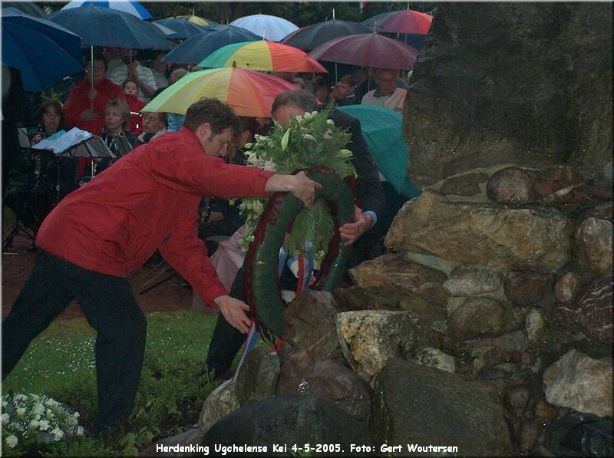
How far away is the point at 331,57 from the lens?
37.6ft

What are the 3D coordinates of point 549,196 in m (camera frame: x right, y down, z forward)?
(1.27, -0.17, 4.48)

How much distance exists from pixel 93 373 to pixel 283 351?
2050 mm

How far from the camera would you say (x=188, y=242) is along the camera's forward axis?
17.0 ft

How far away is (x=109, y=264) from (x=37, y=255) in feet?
1.46

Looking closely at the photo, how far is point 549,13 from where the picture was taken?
4.52 m

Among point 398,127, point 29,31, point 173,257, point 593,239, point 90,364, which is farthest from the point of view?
point 29,31

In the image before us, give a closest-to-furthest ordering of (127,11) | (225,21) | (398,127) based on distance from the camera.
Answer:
(398,127)
(127,11)
(225,21)

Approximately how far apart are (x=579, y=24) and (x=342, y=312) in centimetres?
197

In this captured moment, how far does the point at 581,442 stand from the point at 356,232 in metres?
1.82

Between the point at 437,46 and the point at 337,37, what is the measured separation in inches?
318

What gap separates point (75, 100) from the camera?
464 inches

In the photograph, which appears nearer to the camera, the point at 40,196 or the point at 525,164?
the point at 525,164

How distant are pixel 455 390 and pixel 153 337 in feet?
12.3

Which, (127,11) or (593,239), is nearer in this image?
(593,239)

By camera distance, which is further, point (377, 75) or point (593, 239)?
point (377, 75)

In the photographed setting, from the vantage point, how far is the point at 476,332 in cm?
447

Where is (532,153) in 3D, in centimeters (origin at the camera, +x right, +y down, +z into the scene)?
(120, -40, 456)

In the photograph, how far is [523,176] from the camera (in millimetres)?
4527

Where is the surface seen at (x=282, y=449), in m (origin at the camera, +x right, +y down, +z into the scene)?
(-0.12, 1.06, 4.09)

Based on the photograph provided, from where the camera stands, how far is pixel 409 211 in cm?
481

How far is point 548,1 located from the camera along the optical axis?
4.55 metres

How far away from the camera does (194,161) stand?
4.56 m
